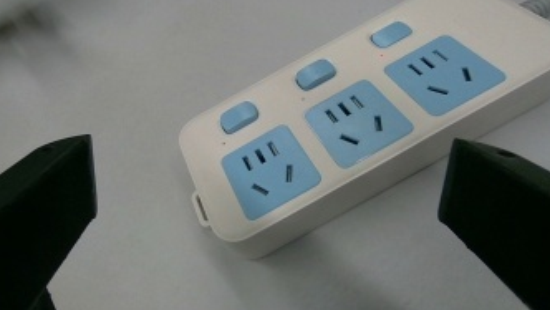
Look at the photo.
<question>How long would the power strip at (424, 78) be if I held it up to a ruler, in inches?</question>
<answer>6.9 in.</answer>
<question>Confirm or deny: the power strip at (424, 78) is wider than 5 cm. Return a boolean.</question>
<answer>True</answer>
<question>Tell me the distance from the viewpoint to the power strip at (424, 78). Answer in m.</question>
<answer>0.152 m.</answer>
